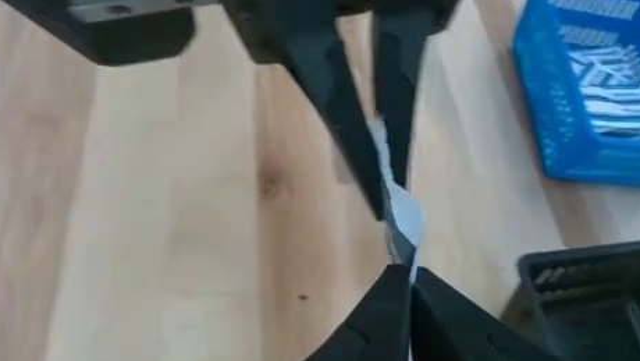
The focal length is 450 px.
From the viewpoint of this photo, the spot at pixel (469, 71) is 31.5 cm away.
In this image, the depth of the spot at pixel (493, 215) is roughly 25.5 cm.
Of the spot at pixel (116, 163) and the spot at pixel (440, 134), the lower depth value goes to the spot at pixel (116, 163).
